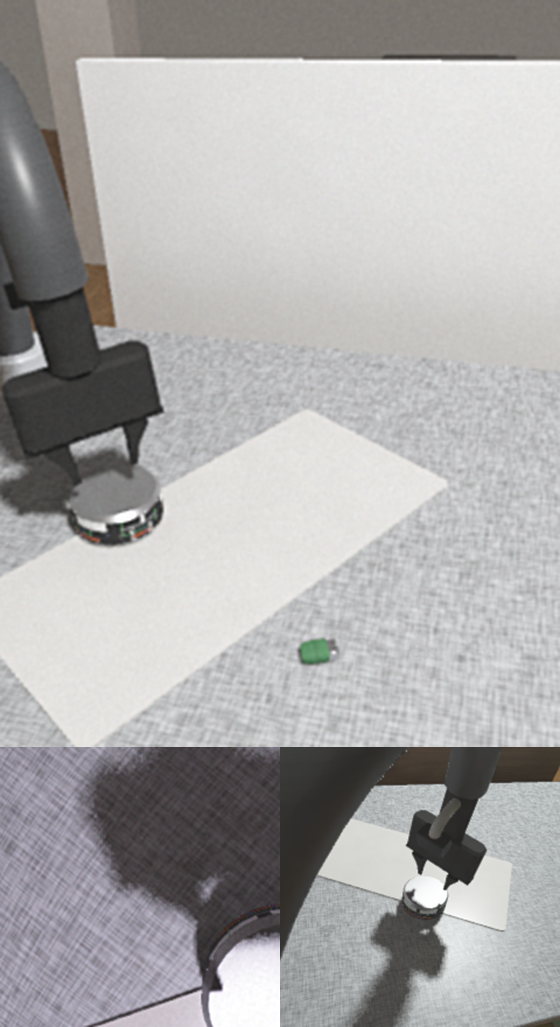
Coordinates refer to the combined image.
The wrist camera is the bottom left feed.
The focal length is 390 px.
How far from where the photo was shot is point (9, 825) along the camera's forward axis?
0.222m

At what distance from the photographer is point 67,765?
0.212 metres

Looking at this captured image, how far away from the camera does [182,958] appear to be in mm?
209

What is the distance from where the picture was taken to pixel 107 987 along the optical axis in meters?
0.220

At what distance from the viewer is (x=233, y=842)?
0.198 metres
